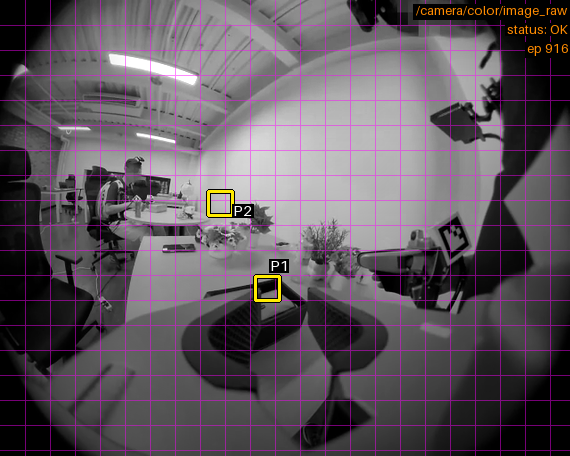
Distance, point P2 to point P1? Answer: From point P2 to point P1 it is 2.40 m.
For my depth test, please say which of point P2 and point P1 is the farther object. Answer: Of point P2 and point P1, the camera is farther from point P2.
